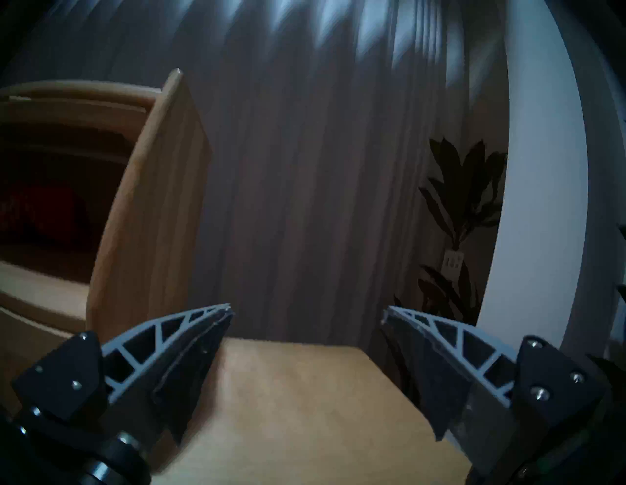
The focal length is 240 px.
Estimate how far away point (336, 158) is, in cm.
114.0
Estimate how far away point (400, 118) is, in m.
1.21
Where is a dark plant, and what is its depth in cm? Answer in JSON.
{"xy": [463, 186], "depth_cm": 92.3}
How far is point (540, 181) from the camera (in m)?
0.42
